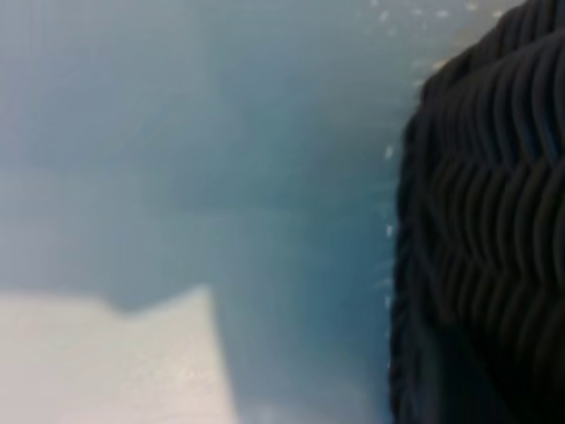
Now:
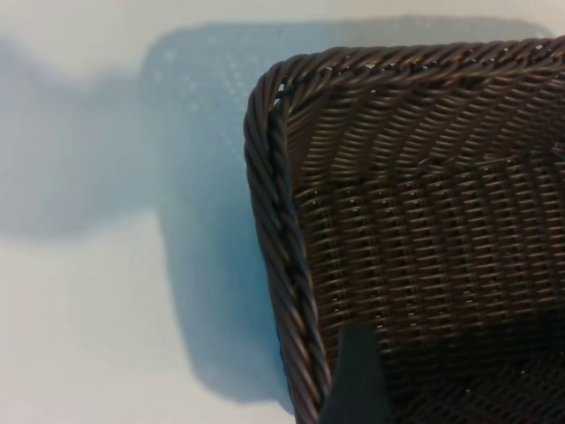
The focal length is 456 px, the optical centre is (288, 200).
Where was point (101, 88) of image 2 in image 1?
out of view
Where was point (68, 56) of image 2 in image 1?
out of view
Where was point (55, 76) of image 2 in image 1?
out of view
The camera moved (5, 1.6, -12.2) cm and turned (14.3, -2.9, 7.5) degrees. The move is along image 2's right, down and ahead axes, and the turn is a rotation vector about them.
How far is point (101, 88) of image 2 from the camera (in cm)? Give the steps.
Match in image 1: out of view, so can't triangulate
Depth by eye ≈ 18.9 cm
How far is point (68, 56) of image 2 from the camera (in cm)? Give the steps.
Match in image 1: out of view, so can't triangulate
Depth by eye ≈ 18.6 cm
